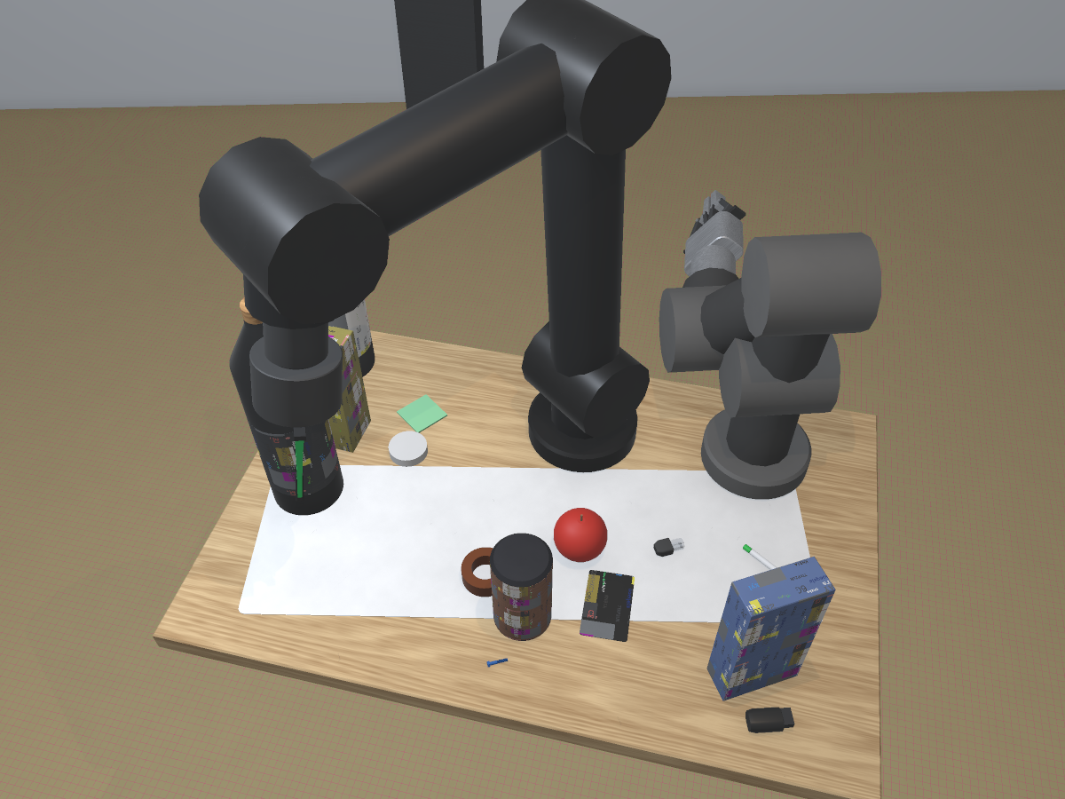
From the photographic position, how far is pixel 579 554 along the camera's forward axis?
1075 mm

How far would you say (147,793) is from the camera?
1.68m

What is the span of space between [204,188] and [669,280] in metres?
2.00

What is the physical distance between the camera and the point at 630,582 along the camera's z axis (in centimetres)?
108.9

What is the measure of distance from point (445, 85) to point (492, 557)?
7.834 ft

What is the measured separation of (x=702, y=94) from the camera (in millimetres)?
3312

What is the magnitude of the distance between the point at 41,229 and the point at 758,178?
7.263 feet

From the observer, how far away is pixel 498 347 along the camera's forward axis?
245.6cm

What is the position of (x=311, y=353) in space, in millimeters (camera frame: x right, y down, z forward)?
(-193, -40, 815)

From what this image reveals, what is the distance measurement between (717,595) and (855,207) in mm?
2117

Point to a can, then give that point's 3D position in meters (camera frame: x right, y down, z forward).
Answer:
(522, 586), at (-0.010, 0.191, 0.952)

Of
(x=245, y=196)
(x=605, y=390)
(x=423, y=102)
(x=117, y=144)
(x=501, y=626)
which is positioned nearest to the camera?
(x=245, y=196)

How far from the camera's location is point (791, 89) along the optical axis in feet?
10.85

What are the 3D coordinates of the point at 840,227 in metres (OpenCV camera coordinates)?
(0.926, -0.516, 2.800)

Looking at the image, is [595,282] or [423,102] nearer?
[423,102]

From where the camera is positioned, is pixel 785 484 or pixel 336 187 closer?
pixel 336 187

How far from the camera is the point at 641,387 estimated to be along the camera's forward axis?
1153mm

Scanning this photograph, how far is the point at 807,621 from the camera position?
91.2 cm
